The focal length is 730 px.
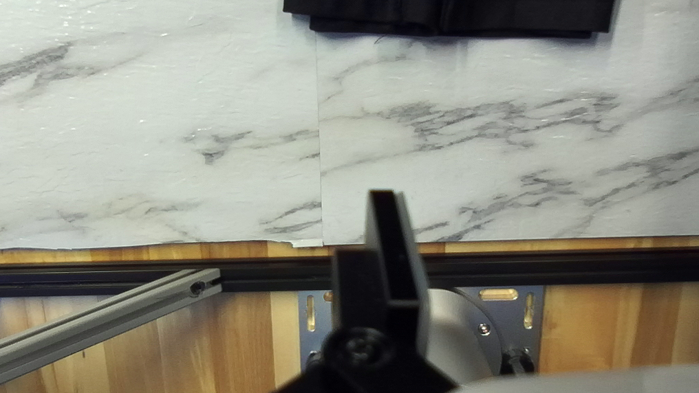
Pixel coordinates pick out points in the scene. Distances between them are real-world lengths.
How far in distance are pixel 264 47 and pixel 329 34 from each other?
0.045 m

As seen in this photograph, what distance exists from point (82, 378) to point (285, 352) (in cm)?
16.9

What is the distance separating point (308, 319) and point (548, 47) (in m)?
0.264

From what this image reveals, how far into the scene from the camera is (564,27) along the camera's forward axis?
0.486m

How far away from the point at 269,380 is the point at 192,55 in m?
0.266

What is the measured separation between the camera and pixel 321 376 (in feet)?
0.347

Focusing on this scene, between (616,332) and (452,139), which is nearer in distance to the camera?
(452,139)

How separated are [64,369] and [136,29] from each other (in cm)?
28.4

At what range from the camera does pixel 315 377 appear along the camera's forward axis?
10.6 cm

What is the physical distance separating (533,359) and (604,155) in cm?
17.0

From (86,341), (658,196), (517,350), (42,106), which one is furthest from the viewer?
(517,350)

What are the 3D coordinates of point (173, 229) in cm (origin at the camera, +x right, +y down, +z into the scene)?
(-13.1, 2.5, 53.1)

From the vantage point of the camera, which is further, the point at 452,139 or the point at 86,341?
the point at 452,139

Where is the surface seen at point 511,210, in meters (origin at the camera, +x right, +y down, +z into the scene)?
(0.117, 0.010, 0.536)

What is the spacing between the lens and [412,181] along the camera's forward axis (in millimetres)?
526

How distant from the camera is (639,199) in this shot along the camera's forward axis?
0.538 metres

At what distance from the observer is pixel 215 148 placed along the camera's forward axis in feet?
1.681

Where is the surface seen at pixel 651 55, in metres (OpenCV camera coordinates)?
(0.202, -0.094, 0.505)

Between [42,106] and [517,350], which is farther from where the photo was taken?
[517,350]

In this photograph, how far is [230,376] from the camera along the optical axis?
1.907ft

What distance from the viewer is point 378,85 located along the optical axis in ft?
1.650

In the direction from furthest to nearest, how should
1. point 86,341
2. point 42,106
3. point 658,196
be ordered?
point 658,196 → point 42,106 → point 86,341

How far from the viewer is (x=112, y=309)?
470mm
